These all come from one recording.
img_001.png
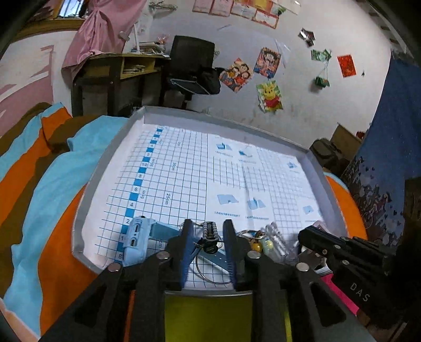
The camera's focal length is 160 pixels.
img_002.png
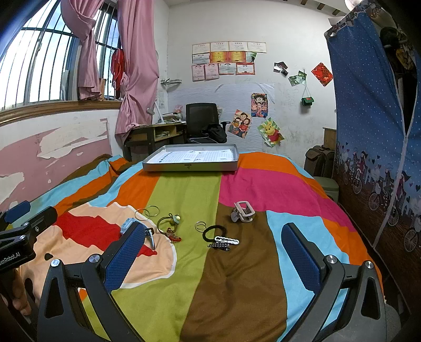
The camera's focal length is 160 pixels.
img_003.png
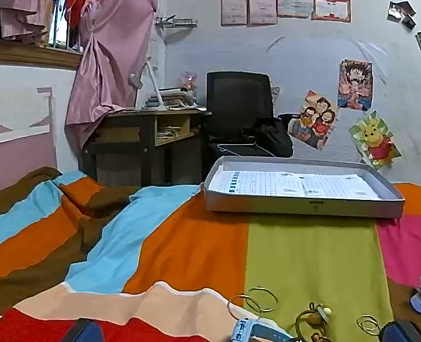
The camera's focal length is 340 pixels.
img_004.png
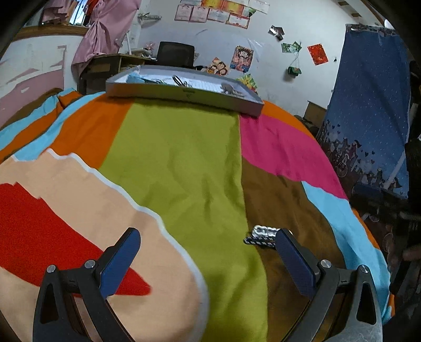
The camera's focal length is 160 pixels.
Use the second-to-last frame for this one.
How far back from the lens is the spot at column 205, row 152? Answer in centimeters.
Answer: Roughly 215.0 centimeters
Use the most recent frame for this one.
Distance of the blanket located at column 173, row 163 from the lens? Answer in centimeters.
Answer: Roughly 23.2 centimeters
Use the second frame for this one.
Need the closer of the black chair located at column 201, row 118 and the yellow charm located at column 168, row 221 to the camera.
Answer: The yellow charm
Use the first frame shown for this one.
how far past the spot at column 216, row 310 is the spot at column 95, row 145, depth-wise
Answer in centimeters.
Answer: Roughly 17.8 centimeters
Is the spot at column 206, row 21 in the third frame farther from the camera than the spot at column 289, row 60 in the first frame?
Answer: Yes
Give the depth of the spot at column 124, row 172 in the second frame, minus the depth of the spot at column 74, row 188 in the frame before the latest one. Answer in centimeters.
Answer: -34.6 centimeters
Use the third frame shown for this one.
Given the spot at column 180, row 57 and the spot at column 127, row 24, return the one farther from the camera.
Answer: The spot at column 180, row 57
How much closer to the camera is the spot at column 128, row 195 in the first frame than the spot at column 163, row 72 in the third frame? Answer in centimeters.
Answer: 232.0 centimeters
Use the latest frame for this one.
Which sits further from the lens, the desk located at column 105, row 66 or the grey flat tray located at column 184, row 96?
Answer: The desk
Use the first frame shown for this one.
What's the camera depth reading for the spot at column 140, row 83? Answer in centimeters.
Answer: Roughly 153.6 centimeters
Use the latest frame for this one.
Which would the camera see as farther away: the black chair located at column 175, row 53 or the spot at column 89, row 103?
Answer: The black chair located at column 175, row 53
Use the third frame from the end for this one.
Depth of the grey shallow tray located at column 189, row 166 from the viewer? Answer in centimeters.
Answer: Roughly 52.7 centimeters
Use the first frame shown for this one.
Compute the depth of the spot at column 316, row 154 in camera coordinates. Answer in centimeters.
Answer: Roughly 109.3 centimeters
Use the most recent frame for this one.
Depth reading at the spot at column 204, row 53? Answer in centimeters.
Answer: Roughly 157.5 centimeters
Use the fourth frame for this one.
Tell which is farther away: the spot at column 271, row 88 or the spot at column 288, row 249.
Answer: The spot at column 271, row 88
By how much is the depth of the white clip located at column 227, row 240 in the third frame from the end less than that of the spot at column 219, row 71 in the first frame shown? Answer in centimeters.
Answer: 95.4 centimeters
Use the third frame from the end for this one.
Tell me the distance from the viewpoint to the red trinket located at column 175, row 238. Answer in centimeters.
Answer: Roughly 35.7 centimeters
